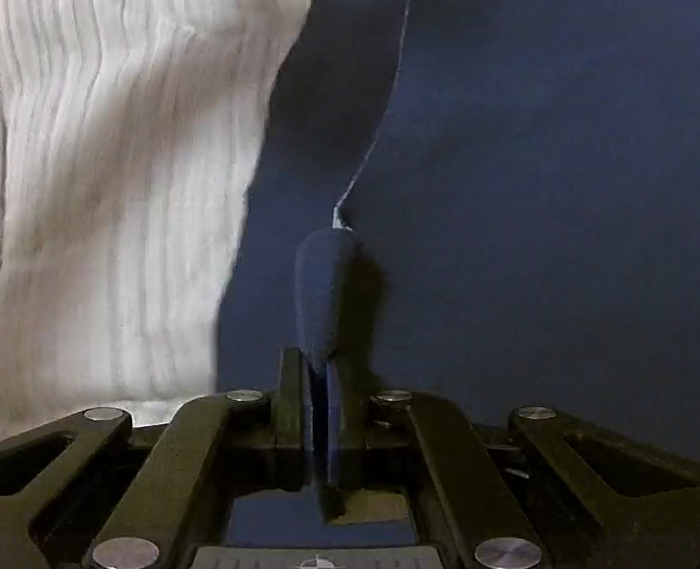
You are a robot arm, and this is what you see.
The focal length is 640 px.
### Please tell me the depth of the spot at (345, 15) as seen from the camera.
Roughly 31.7 centimeters.

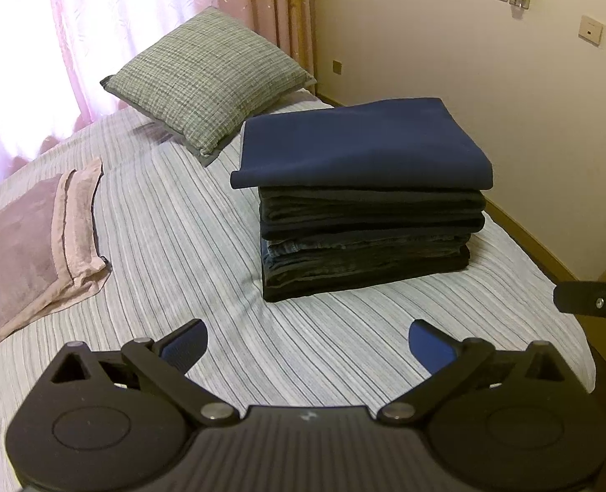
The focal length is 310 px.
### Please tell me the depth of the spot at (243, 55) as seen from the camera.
Roughly 66.2 centimeters.

